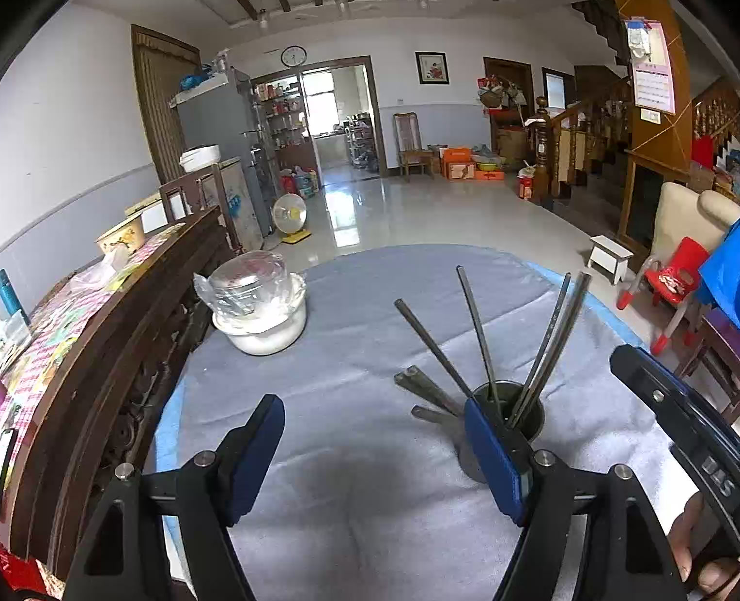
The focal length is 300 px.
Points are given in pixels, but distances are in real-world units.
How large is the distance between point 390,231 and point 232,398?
7.737 ft

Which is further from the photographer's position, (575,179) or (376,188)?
(376,188)

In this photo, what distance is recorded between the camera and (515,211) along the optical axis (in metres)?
2.696

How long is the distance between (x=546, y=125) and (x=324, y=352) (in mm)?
3149

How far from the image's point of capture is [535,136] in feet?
8.138

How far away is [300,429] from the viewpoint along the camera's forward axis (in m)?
0.379

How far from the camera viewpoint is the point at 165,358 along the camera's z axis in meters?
0.491

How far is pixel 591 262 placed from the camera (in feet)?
5.504

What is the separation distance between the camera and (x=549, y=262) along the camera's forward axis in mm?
1826

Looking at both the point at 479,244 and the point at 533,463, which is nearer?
the point at 533,463

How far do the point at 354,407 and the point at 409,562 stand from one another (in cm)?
23.0

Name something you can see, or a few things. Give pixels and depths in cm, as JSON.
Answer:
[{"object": "white bowl", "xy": [264, 323], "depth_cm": 45.6}, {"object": "table", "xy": [353, 512], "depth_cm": 27.3}, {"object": "dark round holder", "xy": [532, 417], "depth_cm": 25.3}]

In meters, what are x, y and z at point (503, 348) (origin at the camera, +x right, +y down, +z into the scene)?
(0.218, 0.077, 0.448)

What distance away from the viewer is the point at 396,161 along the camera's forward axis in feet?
14.316

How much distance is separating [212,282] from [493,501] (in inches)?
20.48

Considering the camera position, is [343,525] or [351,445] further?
[351,445]

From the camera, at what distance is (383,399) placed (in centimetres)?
40.5

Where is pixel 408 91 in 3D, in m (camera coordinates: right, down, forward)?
(0.580, -3.217, 3.720)
